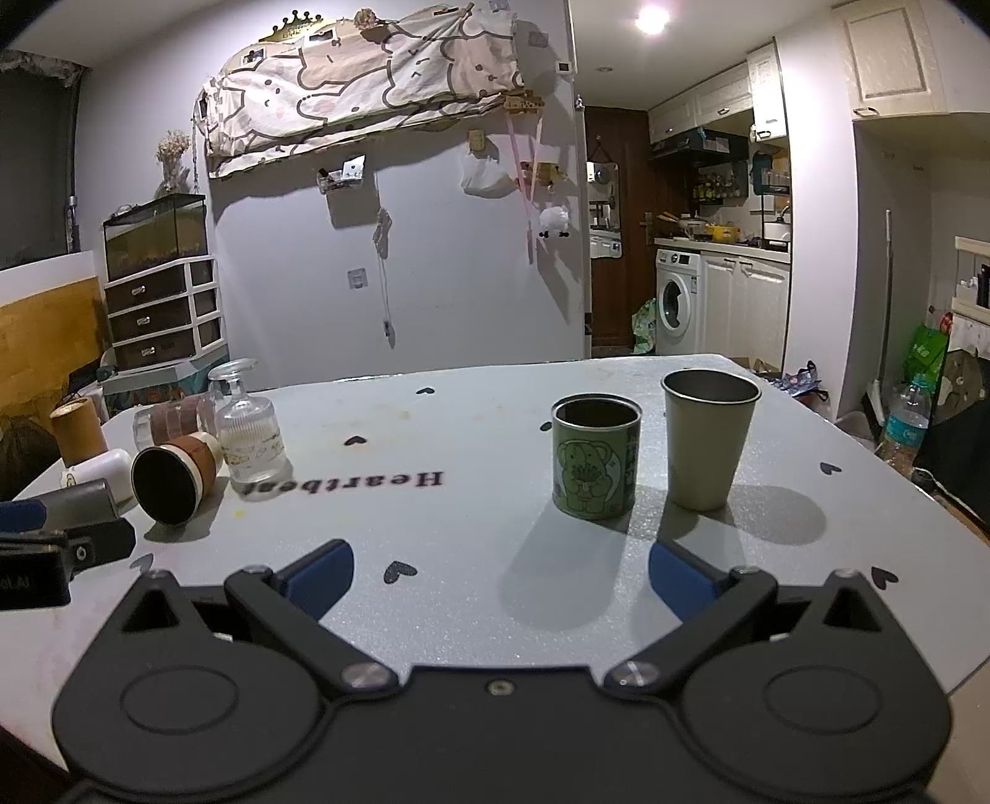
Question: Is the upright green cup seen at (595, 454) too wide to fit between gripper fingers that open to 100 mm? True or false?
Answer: false

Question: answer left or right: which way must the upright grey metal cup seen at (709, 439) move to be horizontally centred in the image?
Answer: left

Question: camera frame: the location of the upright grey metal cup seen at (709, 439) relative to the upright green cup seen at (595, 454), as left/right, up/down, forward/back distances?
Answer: right: 86 mm / up: 11 mm / back: 17 mm

